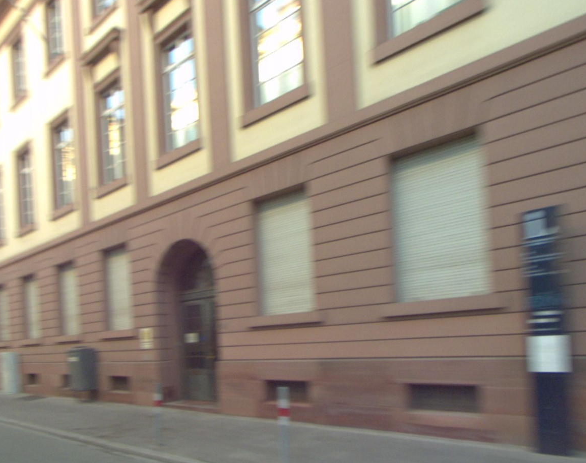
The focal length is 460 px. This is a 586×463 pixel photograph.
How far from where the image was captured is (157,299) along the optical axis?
34.2 feet

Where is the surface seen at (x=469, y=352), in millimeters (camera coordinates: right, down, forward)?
(2256, 1570, 6040)

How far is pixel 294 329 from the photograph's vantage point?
7.72m

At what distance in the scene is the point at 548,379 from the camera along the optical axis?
5211 mm

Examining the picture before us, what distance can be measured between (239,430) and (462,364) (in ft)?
12.9

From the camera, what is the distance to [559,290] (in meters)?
5.35

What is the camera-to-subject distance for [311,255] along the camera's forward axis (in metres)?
7.77

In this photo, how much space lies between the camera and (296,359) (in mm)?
7694

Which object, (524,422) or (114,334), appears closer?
(524,422)

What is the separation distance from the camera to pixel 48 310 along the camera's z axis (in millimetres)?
13625

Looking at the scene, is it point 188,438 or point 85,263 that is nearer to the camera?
point 188,438

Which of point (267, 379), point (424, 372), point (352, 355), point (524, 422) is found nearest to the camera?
point (524, 422)

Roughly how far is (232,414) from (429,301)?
14.5 ft

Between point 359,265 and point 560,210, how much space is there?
2.55m

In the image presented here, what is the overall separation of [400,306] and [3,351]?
1544cm

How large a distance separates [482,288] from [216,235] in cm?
499

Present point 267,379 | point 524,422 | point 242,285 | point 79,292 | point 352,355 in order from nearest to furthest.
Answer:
point 524,422 < point 352,355 < point 267,379 < point 242,285 < point 79,292

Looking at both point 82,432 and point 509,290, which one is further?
point 82,432

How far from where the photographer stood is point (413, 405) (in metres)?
6.58

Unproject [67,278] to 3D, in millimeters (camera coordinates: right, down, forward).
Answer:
(-6853, 1329, 13433)

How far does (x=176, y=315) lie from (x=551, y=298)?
7.77 metres

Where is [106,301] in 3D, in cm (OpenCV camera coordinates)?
(-498, 179, 1181)

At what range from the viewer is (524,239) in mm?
5652
